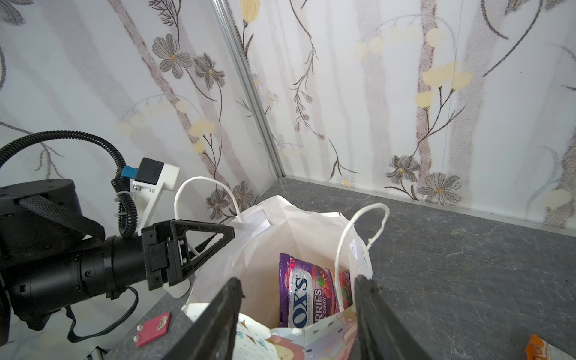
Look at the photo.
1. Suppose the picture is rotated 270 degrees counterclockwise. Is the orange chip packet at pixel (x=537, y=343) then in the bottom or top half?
Bottom.
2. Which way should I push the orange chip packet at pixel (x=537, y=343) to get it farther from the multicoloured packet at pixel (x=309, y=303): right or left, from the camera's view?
Right.
